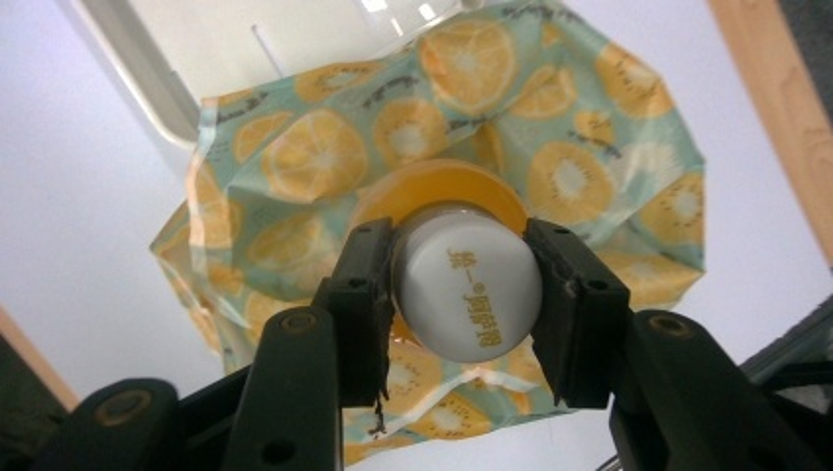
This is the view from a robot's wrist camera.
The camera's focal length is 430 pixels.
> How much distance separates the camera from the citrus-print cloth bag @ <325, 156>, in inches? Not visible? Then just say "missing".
7.4
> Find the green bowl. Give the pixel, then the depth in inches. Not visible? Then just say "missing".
missing
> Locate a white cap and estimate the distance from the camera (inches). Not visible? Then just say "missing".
<468, 299>, 3.5 inches
